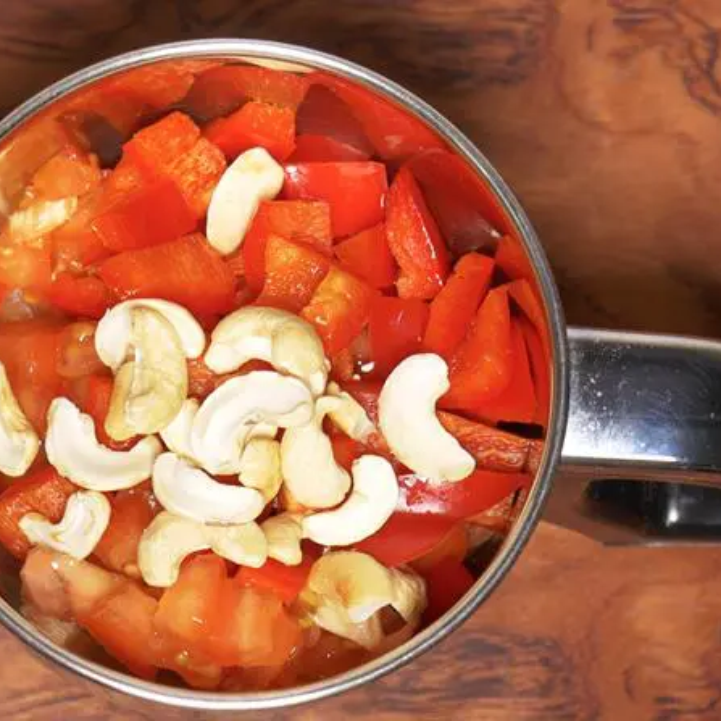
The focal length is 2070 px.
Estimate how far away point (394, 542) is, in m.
0.36
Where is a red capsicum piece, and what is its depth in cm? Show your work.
Location: (415, 241)
Endpoints: (400, 170), (428, 299)
Apparent span = sqrt((428 - 400)^2 + (299 - 170)^2) = 132 px
True span: about 2.3 cm
Depth = focal length * true span / apparent span = 2070 * 2.3 / 132 = 36.1 cm
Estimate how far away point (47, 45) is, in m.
0.38
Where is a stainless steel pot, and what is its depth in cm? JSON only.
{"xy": [599, 428], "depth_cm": 34.2}
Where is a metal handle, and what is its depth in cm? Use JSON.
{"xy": [704, 445], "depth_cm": 33.9}
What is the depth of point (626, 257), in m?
0.39
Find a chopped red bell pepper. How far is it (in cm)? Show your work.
Location: (173, 275)
Endpoints: (99, 266), (233, 281)
Apparent span = sqrt((233 - 99)^2 + (281 - 266)^2) = 135 px
True span: about 2.3 cm
Depth = focal length * true span / apparent span = 2070 * 2.3 / 135 = 35.3 cm
